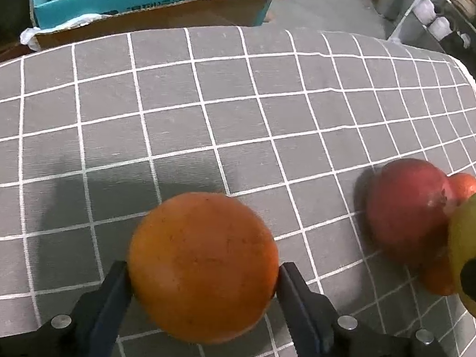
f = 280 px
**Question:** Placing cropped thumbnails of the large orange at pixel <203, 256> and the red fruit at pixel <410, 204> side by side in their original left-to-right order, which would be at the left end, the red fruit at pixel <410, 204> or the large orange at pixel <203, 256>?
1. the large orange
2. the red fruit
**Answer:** 1

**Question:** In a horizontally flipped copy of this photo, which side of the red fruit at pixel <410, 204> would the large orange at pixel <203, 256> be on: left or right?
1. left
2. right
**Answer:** 2

